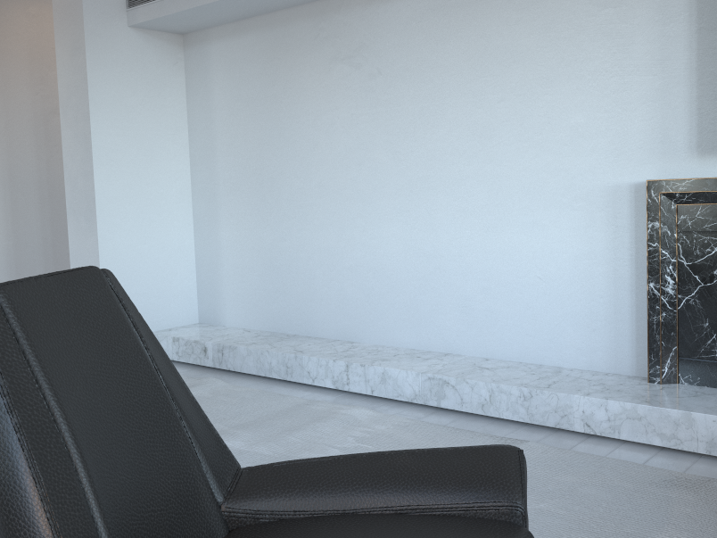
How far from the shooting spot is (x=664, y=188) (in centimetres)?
293

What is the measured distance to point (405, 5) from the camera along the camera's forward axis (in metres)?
3.65

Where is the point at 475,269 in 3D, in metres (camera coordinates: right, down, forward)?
(0.52, 0.00, 3.56)

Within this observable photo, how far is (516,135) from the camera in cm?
336

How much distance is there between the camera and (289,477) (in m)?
1.44

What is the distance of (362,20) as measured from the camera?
150 inches

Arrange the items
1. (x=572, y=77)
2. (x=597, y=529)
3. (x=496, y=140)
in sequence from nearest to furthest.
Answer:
(x=597, y=529), (x=572, y=77), (x=496, y=140)

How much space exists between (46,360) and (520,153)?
2606mm

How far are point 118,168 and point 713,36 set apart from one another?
3.02 metres

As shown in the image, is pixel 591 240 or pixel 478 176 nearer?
pixel 591 240

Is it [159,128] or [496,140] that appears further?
[159,128]

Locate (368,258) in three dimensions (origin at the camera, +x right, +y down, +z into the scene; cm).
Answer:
(5, -5, 394)

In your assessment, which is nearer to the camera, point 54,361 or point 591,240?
point 54,361

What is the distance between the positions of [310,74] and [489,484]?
3.04m

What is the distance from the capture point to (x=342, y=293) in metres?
4.07

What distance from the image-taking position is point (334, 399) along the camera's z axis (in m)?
3.54

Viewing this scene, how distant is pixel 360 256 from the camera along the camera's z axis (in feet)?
13.0

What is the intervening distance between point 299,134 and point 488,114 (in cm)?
113

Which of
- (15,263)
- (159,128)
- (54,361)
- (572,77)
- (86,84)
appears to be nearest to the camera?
(54,361)

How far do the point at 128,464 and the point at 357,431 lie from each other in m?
1.91

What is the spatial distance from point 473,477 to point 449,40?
8.32 feet

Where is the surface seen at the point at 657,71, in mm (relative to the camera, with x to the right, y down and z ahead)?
(1117, -737, 2977)

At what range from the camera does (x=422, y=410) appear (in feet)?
10.9
